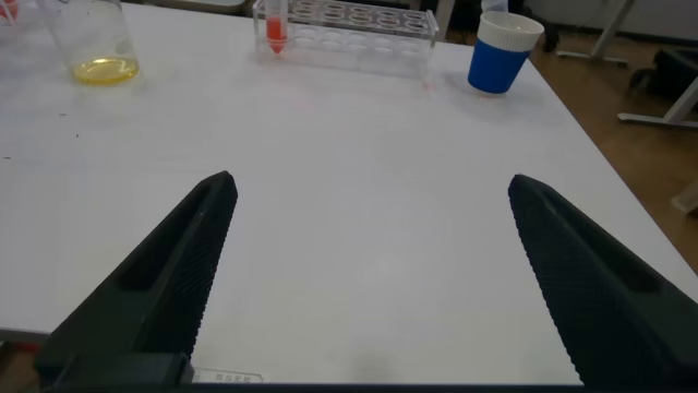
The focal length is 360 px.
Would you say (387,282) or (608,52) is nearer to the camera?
(387,282)

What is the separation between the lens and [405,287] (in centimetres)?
26.0

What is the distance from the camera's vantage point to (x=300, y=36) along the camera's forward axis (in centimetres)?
49.2

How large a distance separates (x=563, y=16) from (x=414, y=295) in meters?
3.874

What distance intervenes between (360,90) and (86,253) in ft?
1.154

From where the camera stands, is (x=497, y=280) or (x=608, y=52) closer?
(x=497, y=280)

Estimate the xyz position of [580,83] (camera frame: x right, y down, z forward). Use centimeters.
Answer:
(159.1, -79.2, 237.9)

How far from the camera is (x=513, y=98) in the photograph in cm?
49.4

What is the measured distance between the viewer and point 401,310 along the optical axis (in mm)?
246

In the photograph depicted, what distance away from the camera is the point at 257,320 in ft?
0.759

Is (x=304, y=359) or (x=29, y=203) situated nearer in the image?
(x=304, y=359)

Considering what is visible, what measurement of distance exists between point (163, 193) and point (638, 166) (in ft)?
7.033

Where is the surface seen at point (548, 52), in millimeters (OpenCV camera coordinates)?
(1569, -1145, 2729)

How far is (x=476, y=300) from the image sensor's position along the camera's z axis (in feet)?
0.842

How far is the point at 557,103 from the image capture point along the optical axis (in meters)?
0.497

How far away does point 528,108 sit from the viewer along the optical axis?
0.477m

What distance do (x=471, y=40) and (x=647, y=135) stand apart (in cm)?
137.6

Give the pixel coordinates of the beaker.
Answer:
(94, 44)

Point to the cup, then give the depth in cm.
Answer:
(502,49), 43.9 cm
